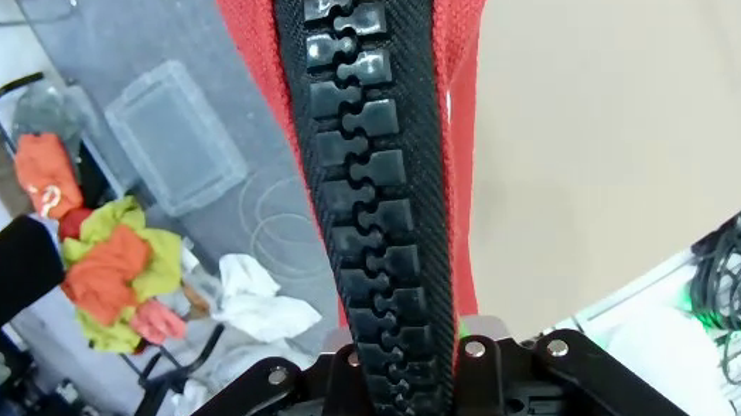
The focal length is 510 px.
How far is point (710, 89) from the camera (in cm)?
37.5
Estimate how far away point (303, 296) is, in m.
1.523
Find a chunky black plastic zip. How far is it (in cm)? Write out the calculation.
Location: (376, 261)
Edges: (322, 190), (406, 179)
Span in pixels = sqrt((406 - 322)^2 + (190 - 179)^2) = 85 px
Actual span ≈ 1.3 cm
Depth = focal length * actual span / span in pixels = 510 * 1.3 / 85 = 7.8 cm
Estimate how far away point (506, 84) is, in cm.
38.8
